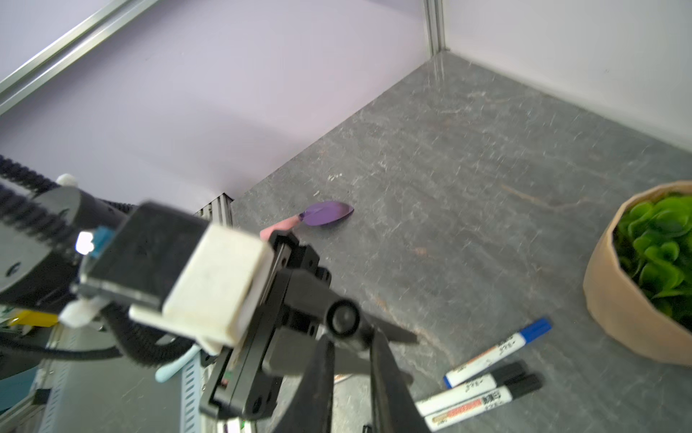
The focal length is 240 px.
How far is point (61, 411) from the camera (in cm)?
51.1
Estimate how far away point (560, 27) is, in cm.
40.9
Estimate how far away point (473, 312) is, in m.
0.325
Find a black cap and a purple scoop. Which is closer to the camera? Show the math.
Black cap: at (527, 384), depth ~ 26.2 cm
Purple scoop: at (323, 212), depth ~ 49.1 cm
Comparison: 26.2 < 49.1
Closer: black cap
